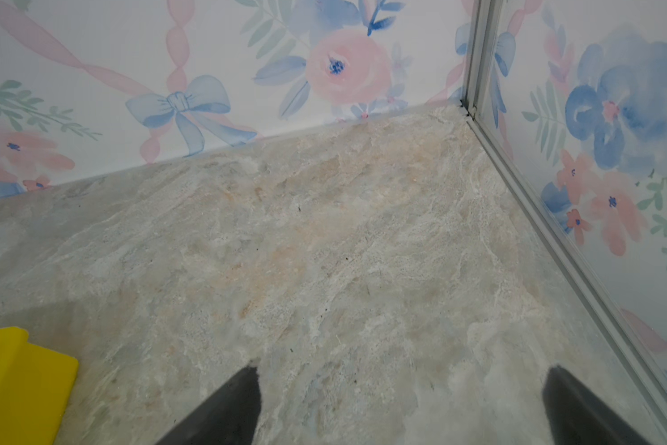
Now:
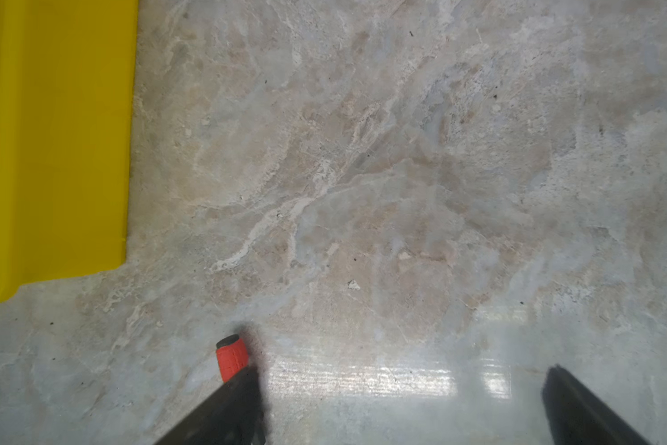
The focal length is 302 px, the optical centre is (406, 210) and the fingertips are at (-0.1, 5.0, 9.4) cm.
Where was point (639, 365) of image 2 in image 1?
out of view
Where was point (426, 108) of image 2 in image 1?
[306, 406]
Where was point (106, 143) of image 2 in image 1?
out of view
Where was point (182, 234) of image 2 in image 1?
out of view
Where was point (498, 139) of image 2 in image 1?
[362, 416]
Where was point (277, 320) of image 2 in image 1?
out of view
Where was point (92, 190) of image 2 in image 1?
out of view
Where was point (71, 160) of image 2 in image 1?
out of view
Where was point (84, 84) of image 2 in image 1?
out of view
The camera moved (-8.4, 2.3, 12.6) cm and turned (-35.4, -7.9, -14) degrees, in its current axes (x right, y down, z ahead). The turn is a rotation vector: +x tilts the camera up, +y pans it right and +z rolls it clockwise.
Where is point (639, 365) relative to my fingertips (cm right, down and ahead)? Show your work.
Match in image 1: out of view, so can't triangulate
Depth ~ 20.4 cm
Right of the camera ~ 15.9 cm
Down from the camera ~ 9.8 cm
Offset = (right, down, depth) - fingertips = (15.9, 9.8, 20.4) - (-0.1, 5.0, 9.4) = (16.0, 4.8, 11.0) cm
Would closing now pinch that exact spot? no
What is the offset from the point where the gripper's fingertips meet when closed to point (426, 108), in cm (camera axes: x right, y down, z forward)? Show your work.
Match in image 1: (306, 406)
Lens distortion: small
With the camera's turn undone = (306, 406) rotated by (35.4, 7.9, 14) degrees = (346, 177)
Parallax in x = 346 - 426 = -80 px
Pixels from centre = 346 - 406 = -60 px
Depth = (focal length * move right - pixels from centre * move ahead) / parallax = (302 * (-8.4) - (-60) * 12.6) / (-80) = (-2536.8 - (-756)) / (-80) = -1780.8 / (-80) = 22.3 cm
Right of the camera ~ 1.5 cm
Down from the camera ~ -7.1 cm
Offset = (right, down, depth) - fingertips = (1.5, -7.1, 22.3) - (-0.1, 5.0, 9.4) = (1.6, -12.1, 12.9) cm
Would closing now pinch that exact spot? no
